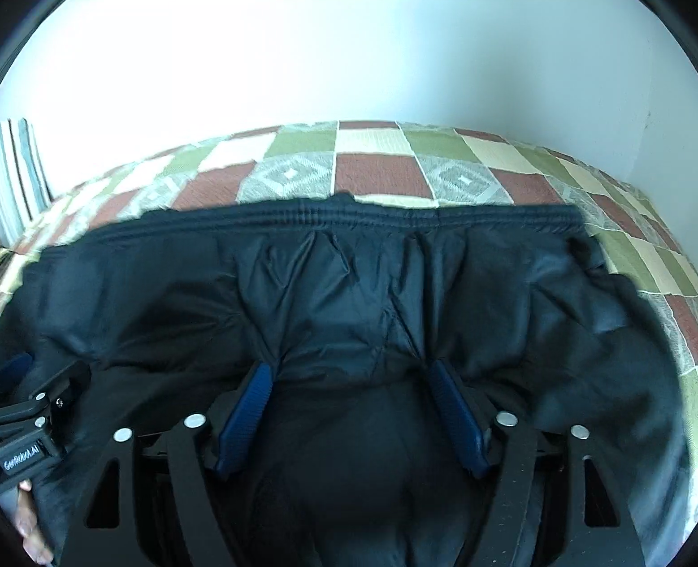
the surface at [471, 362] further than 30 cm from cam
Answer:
No.
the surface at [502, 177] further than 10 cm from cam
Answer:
Yes.
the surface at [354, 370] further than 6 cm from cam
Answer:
Yes.
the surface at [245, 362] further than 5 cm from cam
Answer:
Yes.
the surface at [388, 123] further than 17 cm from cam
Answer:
Yes.
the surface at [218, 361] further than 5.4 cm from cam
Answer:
Yes.
